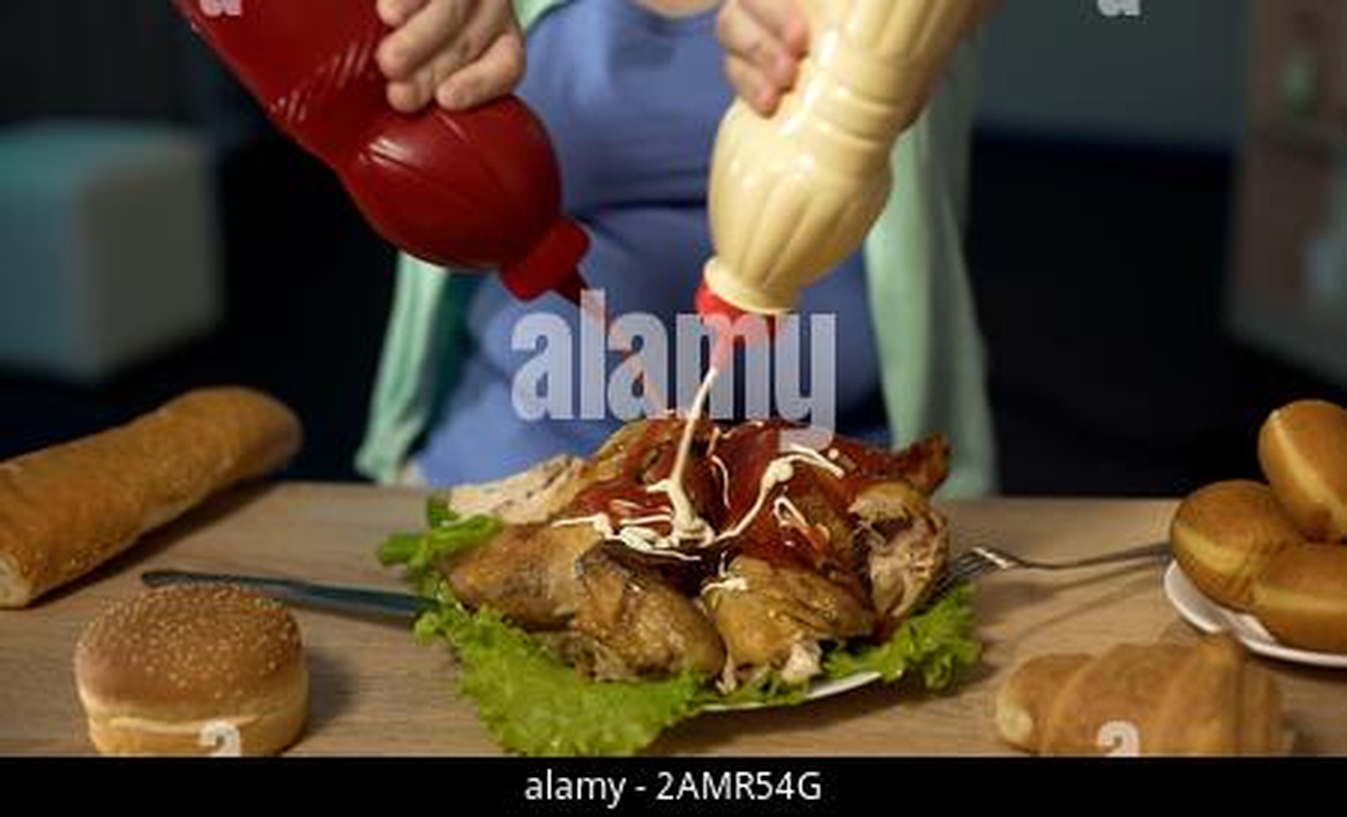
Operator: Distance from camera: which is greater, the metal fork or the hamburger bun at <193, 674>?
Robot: metal fork
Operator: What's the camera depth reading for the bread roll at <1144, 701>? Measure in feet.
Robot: 3.9
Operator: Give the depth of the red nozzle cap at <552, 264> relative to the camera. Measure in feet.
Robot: 4.3
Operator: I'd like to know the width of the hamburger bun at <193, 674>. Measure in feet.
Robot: 0.3
